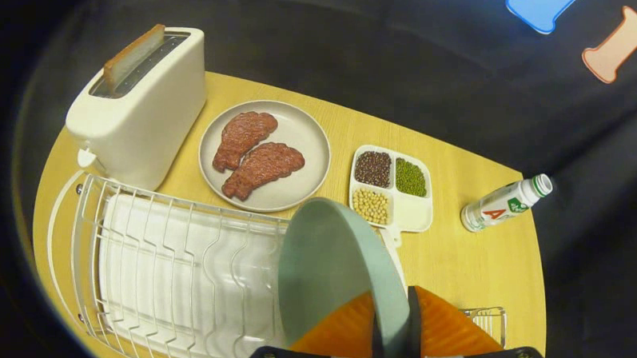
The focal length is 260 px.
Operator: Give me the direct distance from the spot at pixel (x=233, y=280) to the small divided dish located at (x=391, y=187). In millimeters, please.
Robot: 300 mm
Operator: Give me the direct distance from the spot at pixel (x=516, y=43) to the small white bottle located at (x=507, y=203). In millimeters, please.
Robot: 391 mm
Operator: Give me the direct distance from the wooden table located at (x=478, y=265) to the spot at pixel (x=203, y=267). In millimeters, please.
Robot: 474 mm
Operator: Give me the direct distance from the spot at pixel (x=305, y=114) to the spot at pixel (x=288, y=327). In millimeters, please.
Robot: 368 mm
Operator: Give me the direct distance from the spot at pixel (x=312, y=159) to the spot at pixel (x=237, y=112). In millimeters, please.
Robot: 162 mm
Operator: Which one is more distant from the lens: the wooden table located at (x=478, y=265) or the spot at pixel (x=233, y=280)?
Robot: The wooden table located at (x=478, y=265)
